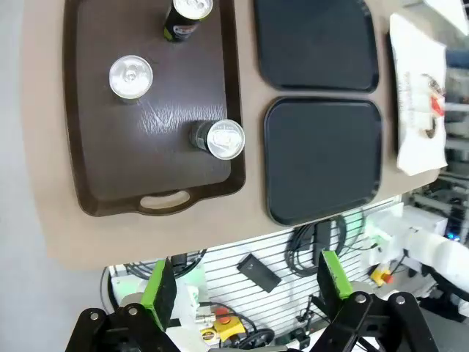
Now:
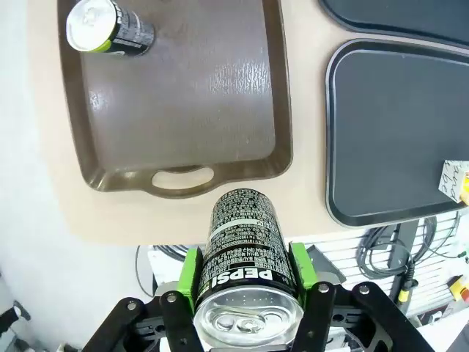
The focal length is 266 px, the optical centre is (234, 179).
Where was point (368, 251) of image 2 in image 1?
[295, 252]
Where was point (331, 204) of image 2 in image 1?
[271, 211]
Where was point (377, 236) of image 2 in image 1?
[300, 239]
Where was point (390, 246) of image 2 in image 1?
[311, 246]
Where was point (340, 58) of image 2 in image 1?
[272, 109]
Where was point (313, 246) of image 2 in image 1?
[250, 255]
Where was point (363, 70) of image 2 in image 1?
[287, 116]
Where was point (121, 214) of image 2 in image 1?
[108, 237]
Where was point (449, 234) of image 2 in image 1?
[359, 232]
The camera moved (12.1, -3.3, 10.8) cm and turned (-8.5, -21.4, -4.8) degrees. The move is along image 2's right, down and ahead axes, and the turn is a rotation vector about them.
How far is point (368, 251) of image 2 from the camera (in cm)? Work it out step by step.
Same point in image 1: (295, 252)
Lens distortion: too large to triangulate
Depth by eye ≈ 57.3 cm
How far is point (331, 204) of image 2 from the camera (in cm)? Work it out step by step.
Same point in image 1: (271, 211)
Lens distortion: too large to triangulate
Depth by eye ≈ 36.5 cm
